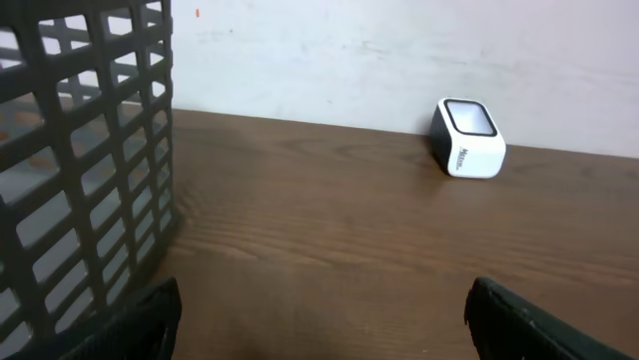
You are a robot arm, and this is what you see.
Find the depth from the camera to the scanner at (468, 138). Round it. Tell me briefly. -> Close to 47 centimeters.
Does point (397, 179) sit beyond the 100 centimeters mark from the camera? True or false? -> false
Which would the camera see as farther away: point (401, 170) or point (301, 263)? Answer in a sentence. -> Point (401, 170) sits farther back.
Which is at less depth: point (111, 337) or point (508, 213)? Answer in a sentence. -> Pretty sure it's point (111, 337).
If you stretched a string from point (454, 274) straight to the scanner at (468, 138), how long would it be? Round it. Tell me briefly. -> 23 centimeters
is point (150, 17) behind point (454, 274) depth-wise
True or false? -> false
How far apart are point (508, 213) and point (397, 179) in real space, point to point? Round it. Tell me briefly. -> Roughly 15 centimeters.
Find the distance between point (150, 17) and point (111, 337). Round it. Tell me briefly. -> 20 centimeters or so.
